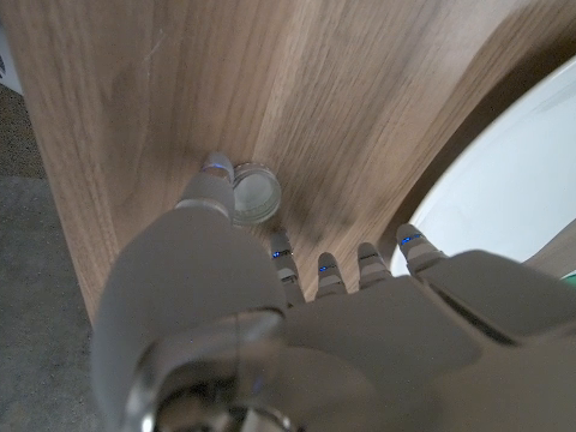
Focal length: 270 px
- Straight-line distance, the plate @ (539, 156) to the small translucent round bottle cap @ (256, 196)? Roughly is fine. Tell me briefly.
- The plate @ (539, 156) and the small translucent round bottle cap @ (256, 196) are 22 cm apart.
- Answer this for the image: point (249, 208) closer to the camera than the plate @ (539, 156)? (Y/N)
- Y
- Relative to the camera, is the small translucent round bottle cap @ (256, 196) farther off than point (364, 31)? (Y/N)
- Y
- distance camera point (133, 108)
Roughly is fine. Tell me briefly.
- The distance between the lens and point (133, 108) is 12 cm.
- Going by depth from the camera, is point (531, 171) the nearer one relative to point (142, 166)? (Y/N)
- N
